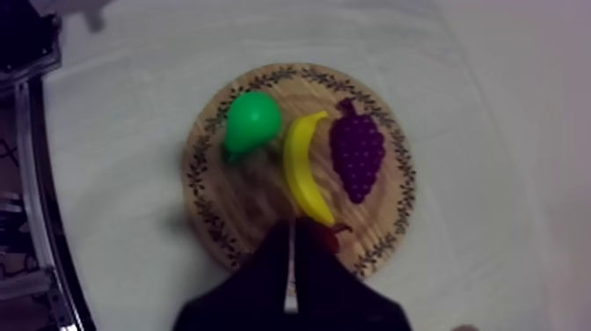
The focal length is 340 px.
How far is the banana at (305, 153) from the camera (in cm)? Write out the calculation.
True size ≈ 12.3 cm
Opposite edges: (303, 117), (311, 217)
Size in the image = √((311 - 303)² + (217 - 117)²) = 100 px
Depth = focal length · true size / size in the image = 340 · 12.3 / 100 = 41.8 cm
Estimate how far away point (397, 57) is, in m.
0.50
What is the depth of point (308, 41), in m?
0.47
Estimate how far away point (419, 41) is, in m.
0.52
